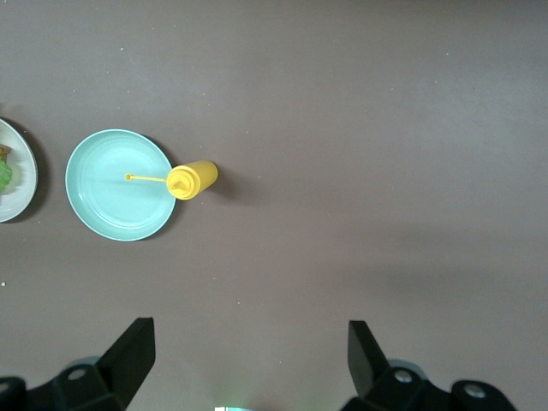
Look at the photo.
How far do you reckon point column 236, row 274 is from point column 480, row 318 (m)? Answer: 0.476 metres
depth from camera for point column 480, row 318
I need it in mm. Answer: 631 millimetres
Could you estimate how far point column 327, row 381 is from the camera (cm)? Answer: 67.2 centimetres
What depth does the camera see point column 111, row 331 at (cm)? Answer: 66.7 centimetres
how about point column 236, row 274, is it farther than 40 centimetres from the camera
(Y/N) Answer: Y
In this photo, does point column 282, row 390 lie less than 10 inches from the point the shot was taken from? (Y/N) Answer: N
